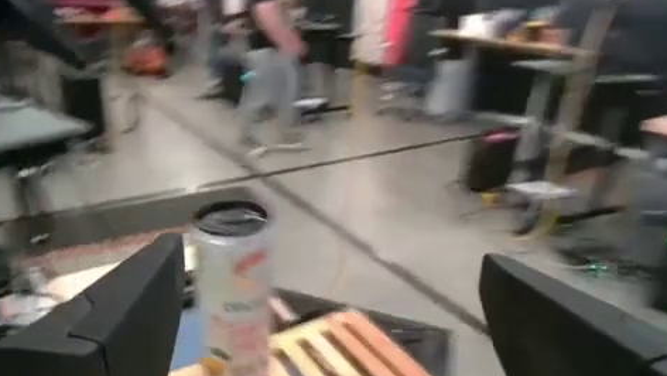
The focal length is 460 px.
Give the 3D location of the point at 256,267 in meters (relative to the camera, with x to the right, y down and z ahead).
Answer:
(-0.055, 0.057, 0.321)

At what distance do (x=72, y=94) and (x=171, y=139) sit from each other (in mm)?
824

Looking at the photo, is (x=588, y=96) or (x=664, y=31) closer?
(x=664, y=31)

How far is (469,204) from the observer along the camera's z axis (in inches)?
122.90

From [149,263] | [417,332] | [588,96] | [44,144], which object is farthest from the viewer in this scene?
[588,96]

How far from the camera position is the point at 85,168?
10.139 ft

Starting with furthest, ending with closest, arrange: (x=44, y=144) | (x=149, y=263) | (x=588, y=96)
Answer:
(x=588, y=96) → (x=44, y=144) → (x=149, y=263)

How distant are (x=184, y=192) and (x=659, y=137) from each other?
268.9 cm

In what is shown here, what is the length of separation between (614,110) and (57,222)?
130.29 inches

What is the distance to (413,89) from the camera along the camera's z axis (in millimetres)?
4619

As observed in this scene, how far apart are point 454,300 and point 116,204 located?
1.974 metres

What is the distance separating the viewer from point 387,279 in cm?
223.5

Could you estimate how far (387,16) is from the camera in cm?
445.1

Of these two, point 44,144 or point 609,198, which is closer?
point 44,144

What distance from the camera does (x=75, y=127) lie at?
1.034m

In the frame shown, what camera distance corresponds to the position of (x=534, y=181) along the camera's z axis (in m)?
3.107

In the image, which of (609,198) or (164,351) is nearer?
(164,351)

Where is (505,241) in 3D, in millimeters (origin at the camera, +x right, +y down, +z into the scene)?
(984, 307, 2680)

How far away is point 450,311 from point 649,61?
1836mm

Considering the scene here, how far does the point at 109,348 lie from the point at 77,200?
3020mm

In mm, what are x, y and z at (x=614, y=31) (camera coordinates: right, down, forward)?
(1625, -907, 2740)

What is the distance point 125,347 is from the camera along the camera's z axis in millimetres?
66

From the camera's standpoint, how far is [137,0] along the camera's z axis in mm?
341
